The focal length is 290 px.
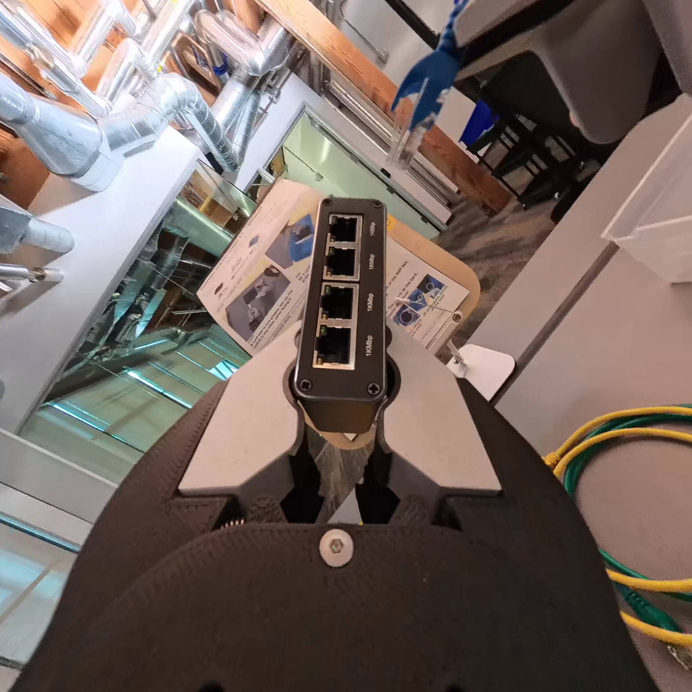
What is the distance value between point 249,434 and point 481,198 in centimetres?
327.8

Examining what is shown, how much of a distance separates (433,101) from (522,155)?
249.1 cm

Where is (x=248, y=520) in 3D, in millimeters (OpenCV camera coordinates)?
(-19, 35, 58)

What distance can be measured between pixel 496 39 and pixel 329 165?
16.589 ft

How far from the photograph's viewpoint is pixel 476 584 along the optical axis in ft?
0.150

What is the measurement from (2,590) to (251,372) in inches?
134.99

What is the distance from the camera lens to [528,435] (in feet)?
1.220

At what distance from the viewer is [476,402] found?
0.085 meters

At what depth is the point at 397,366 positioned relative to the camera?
0.099 meters

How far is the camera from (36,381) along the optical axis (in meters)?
2.472

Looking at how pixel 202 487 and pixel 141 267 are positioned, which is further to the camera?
pixel 141 267

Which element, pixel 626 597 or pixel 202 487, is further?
pixel 626 597

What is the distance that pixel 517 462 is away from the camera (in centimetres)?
6.8

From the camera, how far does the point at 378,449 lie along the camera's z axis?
7.5 centimetres

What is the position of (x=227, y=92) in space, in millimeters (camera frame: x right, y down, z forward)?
(-1150, -2451, 2811)

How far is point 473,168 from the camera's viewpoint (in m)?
2.648

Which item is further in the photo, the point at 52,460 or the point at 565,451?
the point at 52,460

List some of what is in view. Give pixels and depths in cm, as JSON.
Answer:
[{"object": "switch", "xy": [342, 299], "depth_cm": 10.6}]
